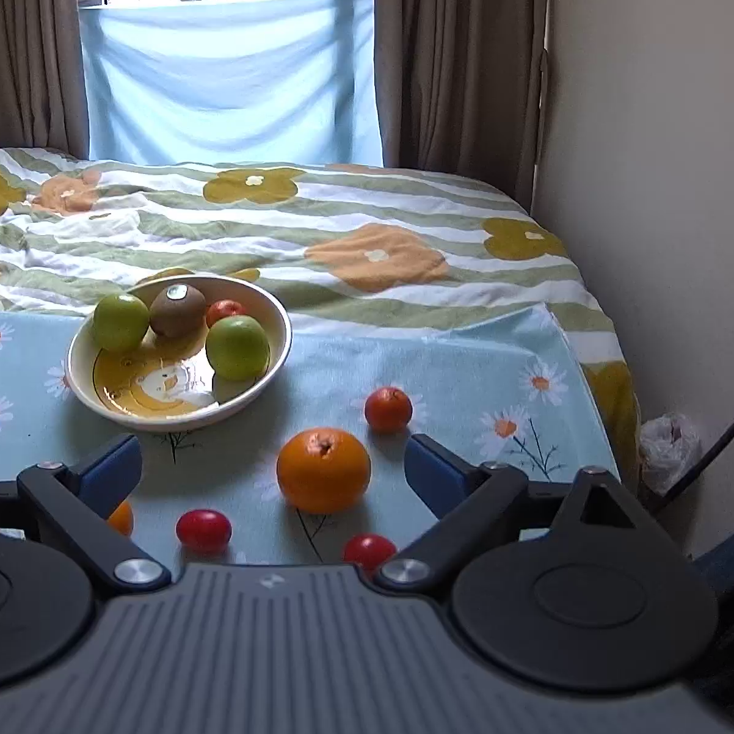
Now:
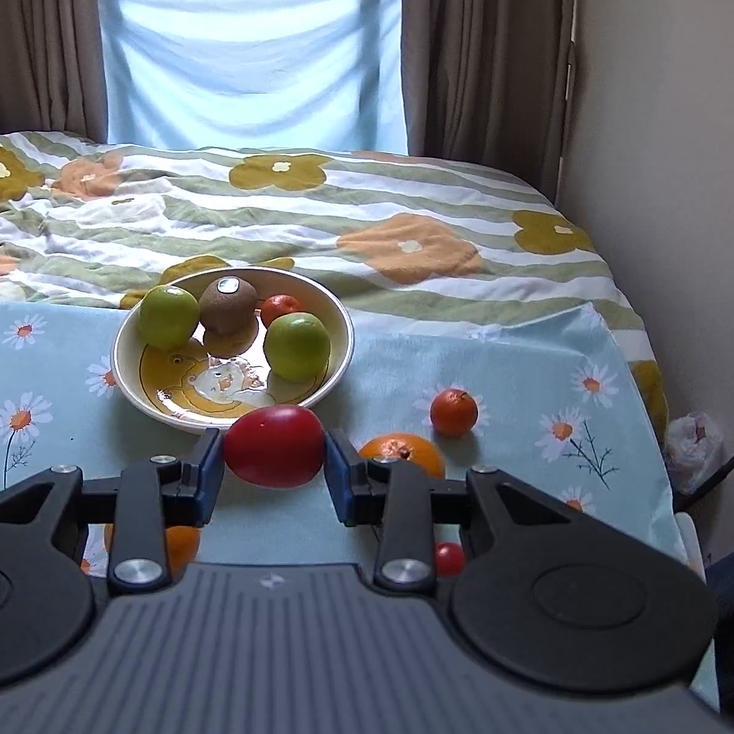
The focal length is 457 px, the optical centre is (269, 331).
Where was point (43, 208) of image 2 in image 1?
[23, 223]
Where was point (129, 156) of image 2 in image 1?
[107, 171]
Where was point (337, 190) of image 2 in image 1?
[308, 202]
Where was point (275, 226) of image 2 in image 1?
[245, 239]
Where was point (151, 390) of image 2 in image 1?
[101, 390]
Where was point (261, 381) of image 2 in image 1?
[204, 381]
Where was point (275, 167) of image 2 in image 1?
[248, 181]
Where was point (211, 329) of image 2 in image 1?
[160, 333]
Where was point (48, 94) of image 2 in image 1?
[31, 111]
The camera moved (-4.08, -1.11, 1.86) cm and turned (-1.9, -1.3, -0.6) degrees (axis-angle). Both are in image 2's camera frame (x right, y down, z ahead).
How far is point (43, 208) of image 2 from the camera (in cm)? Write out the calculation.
In image 1: (23, 223)
Lens distortion: too large to triangulate
Depth by eye ≈ 111.2 cm
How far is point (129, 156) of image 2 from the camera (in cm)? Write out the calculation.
In image 1: (107, 171)
Lens distortion: too large to triangulate
Depth by eye ≈ 126.1 cm
